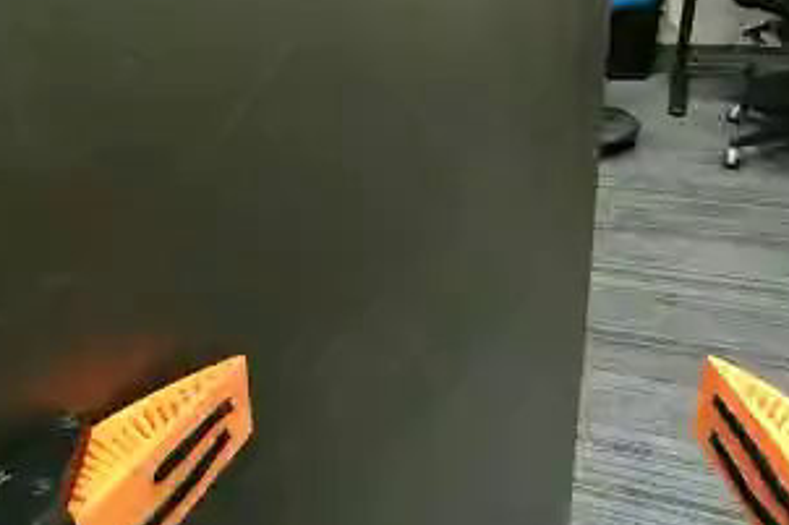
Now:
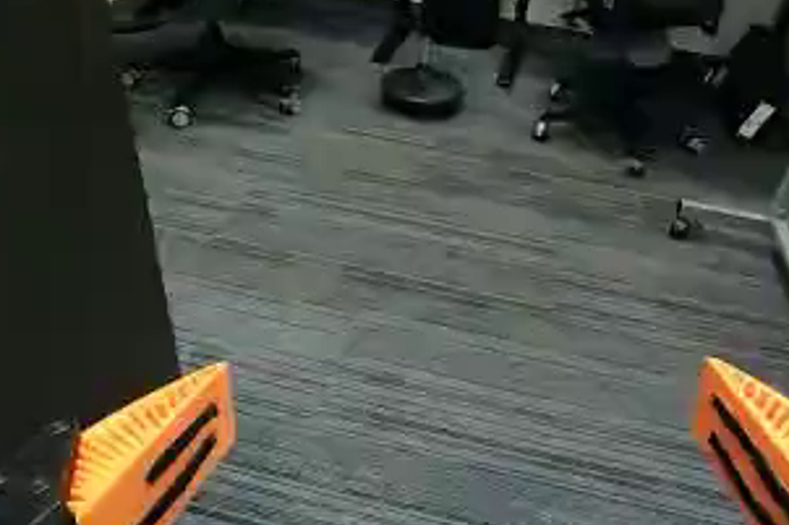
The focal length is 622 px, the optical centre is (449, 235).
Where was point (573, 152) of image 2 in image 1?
[775, 178]
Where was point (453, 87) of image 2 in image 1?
[628, 121]
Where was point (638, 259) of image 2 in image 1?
out of view
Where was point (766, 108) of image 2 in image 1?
out of view
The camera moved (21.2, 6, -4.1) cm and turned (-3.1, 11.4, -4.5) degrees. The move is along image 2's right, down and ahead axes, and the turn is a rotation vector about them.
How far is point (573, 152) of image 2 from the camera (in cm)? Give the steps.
Same point in image 1: (775, 178)
Lens distortion: small
Corrected for the turn = (775, 178) rotated by (3.1, -11.4, 4.5) degrees = (636, 169)
Parallax in x = 636 - 573 = 63 px
Pixels from centre = 636 - 449 = 187 px
Depth = (focal length · move right - pixels from centre · move ahead) / parallax = (622 · 21.2 - 187 · (-4.1)) / 63 = (13186.4 - (-766.7)) / 63 = 13953.1 / 63 = 221.5 cm
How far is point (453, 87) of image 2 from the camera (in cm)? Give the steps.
Same point in image 1: (628, 121)
Lens distortion: small
Corrected for the turn = (628, 121) rotated by (3.1, -11.4, 4.5) degrees = (510, 100)
Parallax in x = 510 - 453 = 57 px
Pixels from centre = 510 - 449 = 61 px
Depth = (focal length · move right - pixels from centre · move ahead) / parallax = (622 · 21.2 - 61 · (-4.1)) / 57 = (13186.4 - (-250.1)) / 57 = 13436.5 / 57 = 235.7 cm
